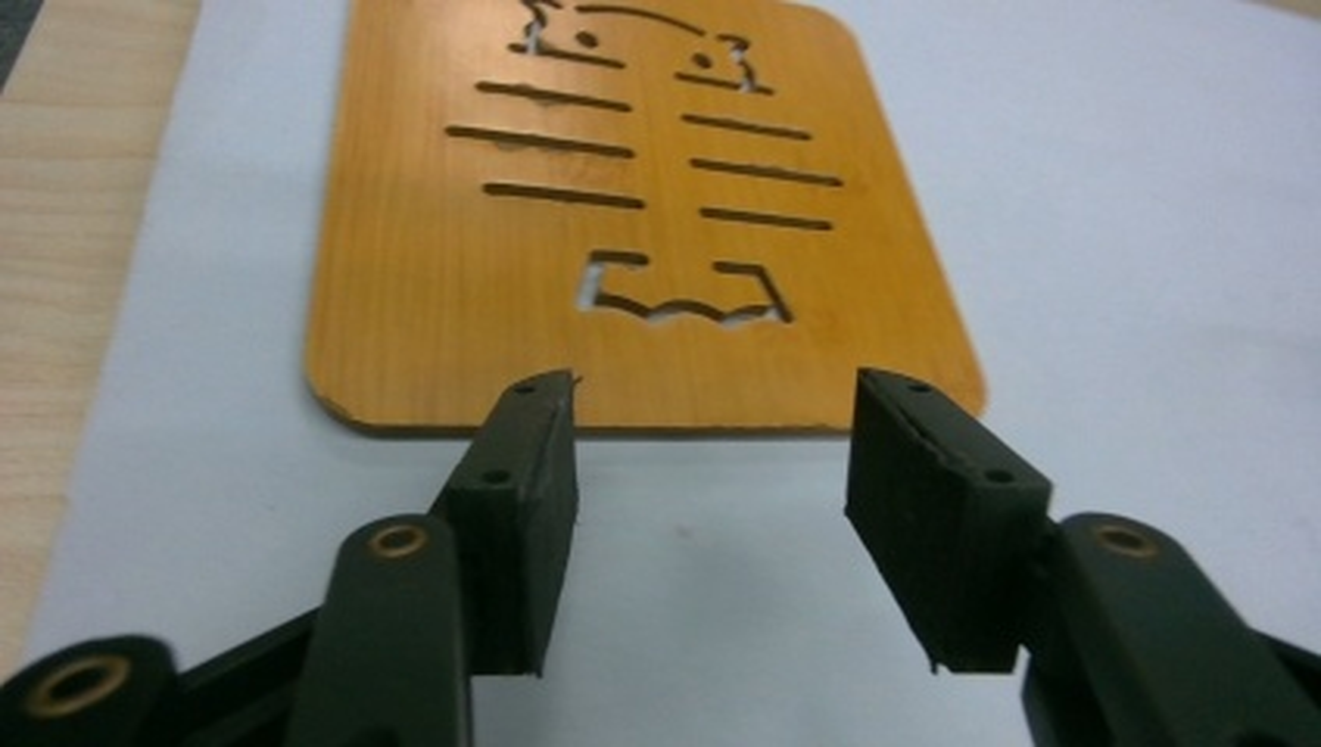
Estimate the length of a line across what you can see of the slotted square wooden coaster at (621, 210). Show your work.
Actual span ≈ 14.0 cm
Edges: (325, 214), (917, 214)
Span in pixels = 917 - 325 = 592 px
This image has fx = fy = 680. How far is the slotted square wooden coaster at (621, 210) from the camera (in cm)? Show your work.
Distance = focal length · actual span / span in pixels = 680 · 14.0 / 592 = 16.1 cm
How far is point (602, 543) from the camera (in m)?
0.116
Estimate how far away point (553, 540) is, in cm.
7.9
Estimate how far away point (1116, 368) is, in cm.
17.7
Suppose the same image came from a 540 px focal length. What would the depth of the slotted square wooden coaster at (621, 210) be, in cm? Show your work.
Distance = focal length · actual span / span in pixels = 540 · 14.0 / 592 = 12.8 cm
